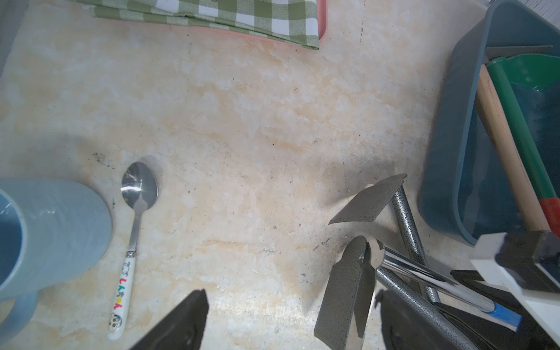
Q: How much left-right adjustment before the fingers are lined up with the pink tray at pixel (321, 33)?
A: 0.052 m right.
Q: How far should the end effector advance along its axis to be level with the spoon?
A: ~0.127 m.
Q: how far ahead of the gripper tips is the pale blue mug along its axis
A: ~0.070 m.
Q: How far is the pale blue mug laterally from where the fingertips are?
A: 0.190 m left.
Q: Question for the scene: gripper goes 0.36 m ahead in its facing direction — is the pink tray still beyond it? (Y/N)
A: N.
Q: Can you see if the spoon is left of the fingertips? (Y/N)
A: Y.
Q: Seen from my wrist camera, is the pink tray above or below my line, and how far?
A: 0.142 m up.
